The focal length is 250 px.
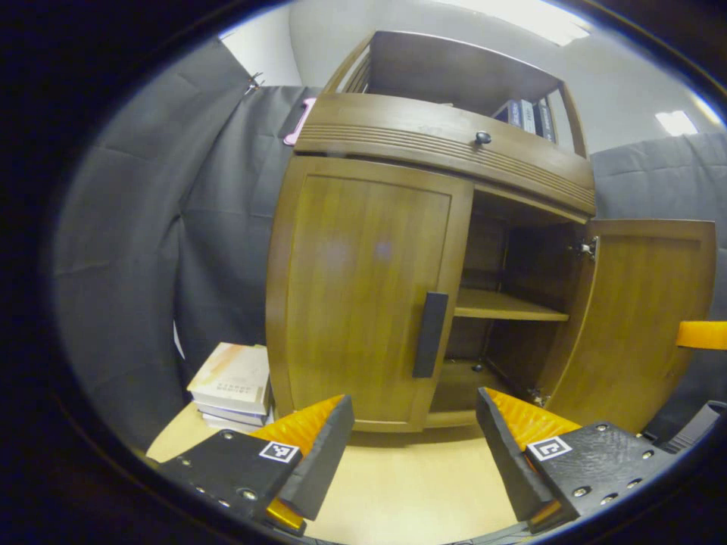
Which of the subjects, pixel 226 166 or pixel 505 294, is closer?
pixel 505 294

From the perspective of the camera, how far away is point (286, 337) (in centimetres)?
37.6

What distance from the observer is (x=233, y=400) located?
1.281 ft

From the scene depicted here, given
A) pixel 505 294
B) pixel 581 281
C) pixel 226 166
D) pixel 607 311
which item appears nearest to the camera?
pixel 607 311

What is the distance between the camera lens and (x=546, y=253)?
1.556ft

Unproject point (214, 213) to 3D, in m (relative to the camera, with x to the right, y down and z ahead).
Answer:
(-0.607, -0.263, 0.809)

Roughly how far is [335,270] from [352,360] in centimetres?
17.0

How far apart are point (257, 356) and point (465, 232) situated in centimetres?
64.3

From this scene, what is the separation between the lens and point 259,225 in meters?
0.874

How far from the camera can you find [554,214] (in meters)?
0.345

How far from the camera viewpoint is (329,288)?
0.363 m

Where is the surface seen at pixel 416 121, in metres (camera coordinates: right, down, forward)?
(0.074, -0.286, 0.322)

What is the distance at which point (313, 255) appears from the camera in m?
0.358

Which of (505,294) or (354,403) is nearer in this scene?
(354,403)

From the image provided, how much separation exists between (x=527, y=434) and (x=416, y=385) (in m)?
0.347

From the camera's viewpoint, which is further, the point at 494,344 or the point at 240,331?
the point at 240,331

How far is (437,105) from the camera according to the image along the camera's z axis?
1.041 ft

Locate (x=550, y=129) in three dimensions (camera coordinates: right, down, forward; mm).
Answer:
(484, -464, 400)

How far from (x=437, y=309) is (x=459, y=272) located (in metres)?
0.079

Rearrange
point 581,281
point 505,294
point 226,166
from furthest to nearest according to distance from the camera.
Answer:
point 226,166 → point 505,294 → point 581,281

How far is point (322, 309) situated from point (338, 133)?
31.9cm

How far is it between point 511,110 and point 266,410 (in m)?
1.053

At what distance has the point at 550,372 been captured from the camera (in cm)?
37.3
